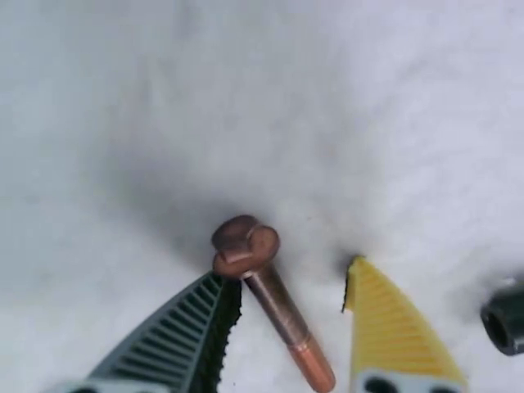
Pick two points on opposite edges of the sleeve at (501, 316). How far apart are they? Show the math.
Real size ≈ 2.2 cm
Edge pixels: (501, 289), (501, 352)
Apparent size = 352 - 289 = 63 px
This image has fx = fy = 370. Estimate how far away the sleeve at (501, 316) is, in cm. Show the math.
Depth = focal length × real size / apparent size = 370 × 2.2 / 63 = 12.9 cm
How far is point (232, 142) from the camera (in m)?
0.108
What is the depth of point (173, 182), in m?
0.111
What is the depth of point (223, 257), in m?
0.108
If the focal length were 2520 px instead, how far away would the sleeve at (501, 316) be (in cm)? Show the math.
Depth = focal length × real size / apparent size = 2520 × 2.2 / 63 = 88.0 cm
